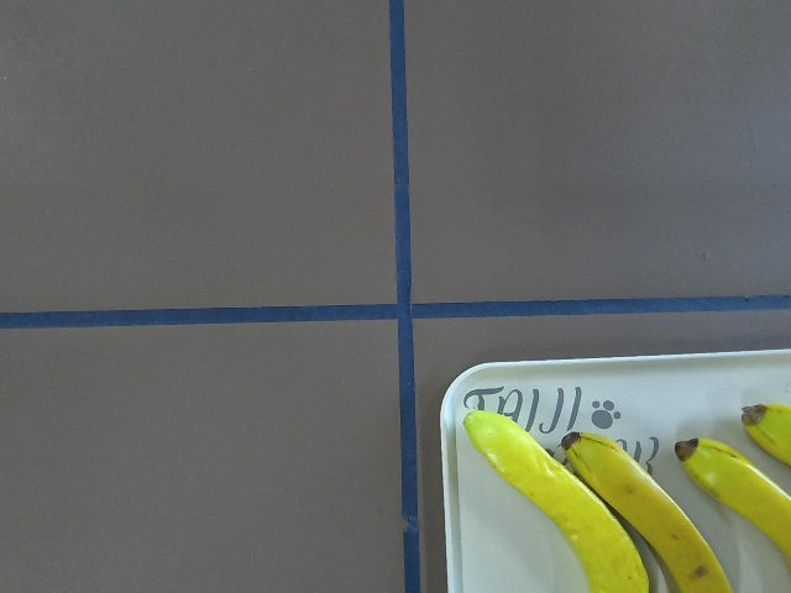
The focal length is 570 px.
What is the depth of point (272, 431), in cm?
36.4
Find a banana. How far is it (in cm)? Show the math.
Location: (597, 457)
Edges: (633, 526), (668, 495)
Apparent span = √((668 − 633)² + (526 − 495)²) = 47 px
Real span ≈ 2.9 cm
Distance = focal length × real span / apparent span = 570 × 2.9 / 47 = 35.2 cm
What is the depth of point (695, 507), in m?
0.383
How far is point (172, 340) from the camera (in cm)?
36.2
